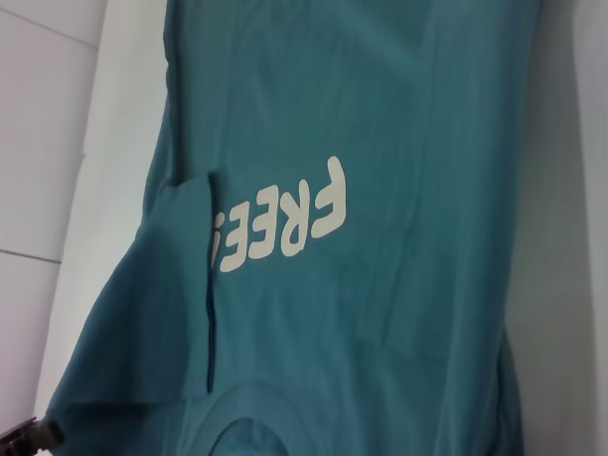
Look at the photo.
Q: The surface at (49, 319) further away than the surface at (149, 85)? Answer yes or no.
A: Yes.
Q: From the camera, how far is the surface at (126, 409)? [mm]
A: Around 490 mm.
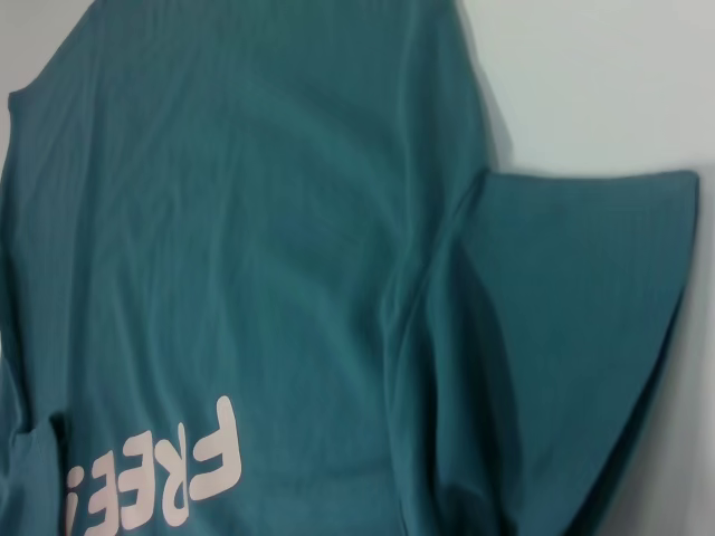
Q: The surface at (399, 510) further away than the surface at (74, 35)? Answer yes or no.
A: No.
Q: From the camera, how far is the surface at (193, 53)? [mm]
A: Around 486 mm.
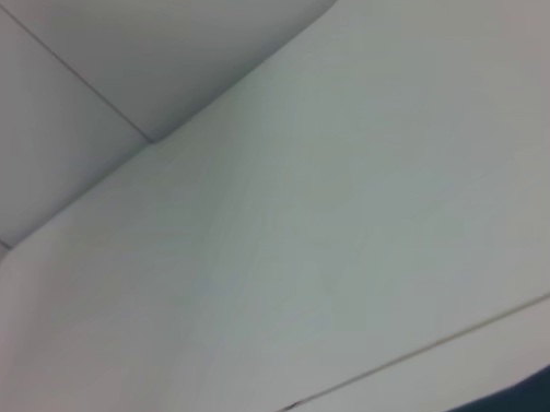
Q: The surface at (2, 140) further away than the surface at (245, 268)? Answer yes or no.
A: Yes.
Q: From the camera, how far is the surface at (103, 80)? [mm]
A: Around 970 mm.
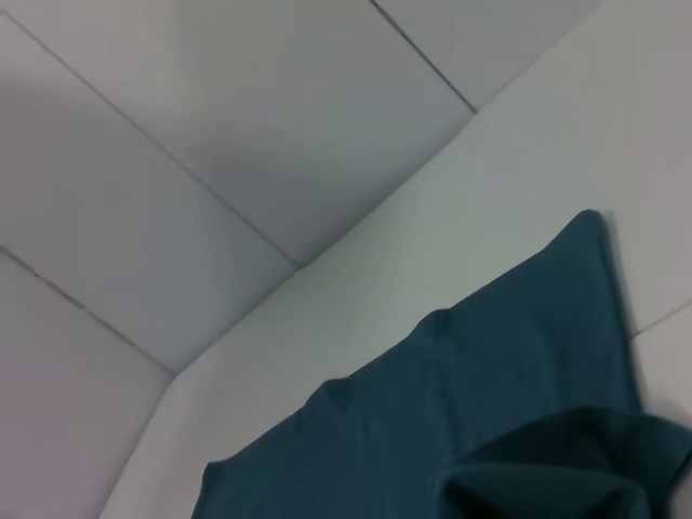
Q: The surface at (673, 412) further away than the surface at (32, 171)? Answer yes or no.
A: No.
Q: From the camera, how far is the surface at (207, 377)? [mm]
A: Around 1098 mm.
